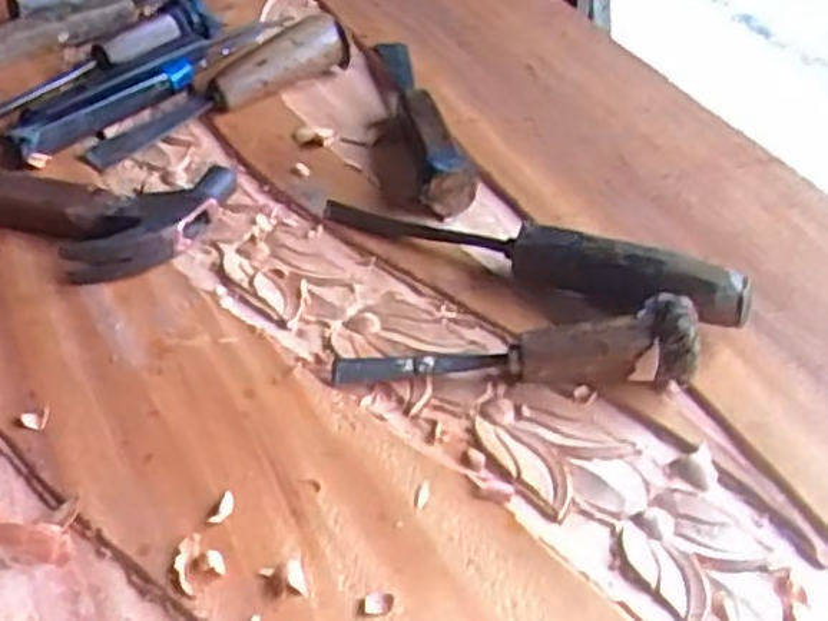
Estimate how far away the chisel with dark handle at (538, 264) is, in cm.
48.0
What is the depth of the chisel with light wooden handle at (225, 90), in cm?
60.0
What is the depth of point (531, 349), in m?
0.41
